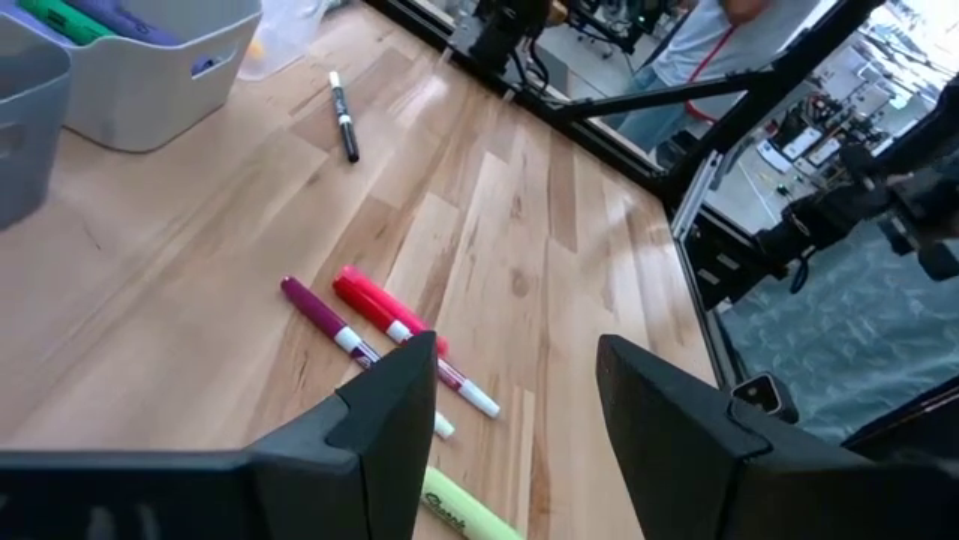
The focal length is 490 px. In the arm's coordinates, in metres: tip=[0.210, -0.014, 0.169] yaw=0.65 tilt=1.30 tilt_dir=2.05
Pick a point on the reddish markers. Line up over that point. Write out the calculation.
Reddish markers: pixel (387, 312)
Where the gripper would land: below the picture
Offset right in the picture: about 0.008 m
Offset up in the picture: about 0.167 m
Picture right, in the arm's axes = (cos(yaw), sin(yaw)) = (cos(0.65), sin(0.65)) = (0.796, 0.605)
Picture up, in the arm's axes = (-sin(yaw), cos(yaw)) = (-0.605, 0.796)
Move = offset right * picture right + offset up * picture up = 0.008 * (0.796, 0.605) + 0.167 * (-0.605, 0.796) = (-0.095, 0.138) m
Target = tip + move = (0.210, -0.014) + (-0.095, 0.138) = (0.115, 0.124) m
Length of the move = sqrt((-0.095)^2 + 0.138^2) = 0.168 m
Already lined up (within 0.02 m)? 0.168 >= 0.02, so no
